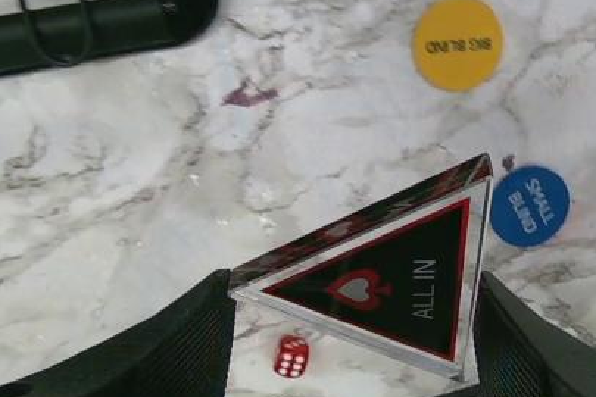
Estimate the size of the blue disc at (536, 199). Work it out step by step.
True size ~ 4.8 cm
Endpoints: (499, 236), (559, 177)
Size in pixels = sqrt((559 - 499)**2 + (236 - 177)**2) = 84 px
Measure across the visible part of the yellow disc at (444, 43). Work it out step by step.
True size ~ 4.8 cm
Endpoints: (412, 43), (502, 43)
Size in pixels = 502 - 412 = 90 px
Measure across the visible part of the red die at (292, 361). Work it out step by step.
True size ~ 2.3 cm
Endpoints: (292, 335), (292, 377)
Size in pixels = 377 - 335 = 42 px
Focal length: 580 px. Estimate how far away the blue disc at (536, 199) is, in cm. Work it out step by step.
Depth = focal length * true size / size in pixels = 580 * 4.8 / 84 = 33.1 cm
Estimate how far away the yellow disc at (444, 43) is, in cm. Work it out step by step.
Depth = focal length * true size / size in pixels = 580 * 4.8 / 90 = 30.9 cm
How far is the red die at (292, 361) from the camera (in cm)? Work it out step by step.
Depth = focal length * true size / size in pixels = 580 * 2.3 / 42 = 31.8 cm
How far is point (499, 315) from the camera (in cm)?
11.4
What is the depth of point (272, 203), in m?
0.312
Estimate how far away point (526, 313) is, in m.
0.112
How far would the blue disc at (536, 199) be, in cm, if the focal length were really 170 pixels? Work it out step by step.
Depth = focal length * true size / size in pixels = 170 * 4.8 / 84 = 9.7 cm
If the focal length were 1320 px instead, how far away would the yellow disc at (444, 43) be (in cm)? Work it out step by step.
Depth = focal length * true size / size in pixels = 1320 * 4.8 / 90 = 70.4 cm
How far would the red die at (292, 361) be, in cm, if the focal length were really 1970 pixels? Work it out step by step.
Depth = focal length * true size / size in pixels = 1970 * 2.3 / 42 = 107.9 cm
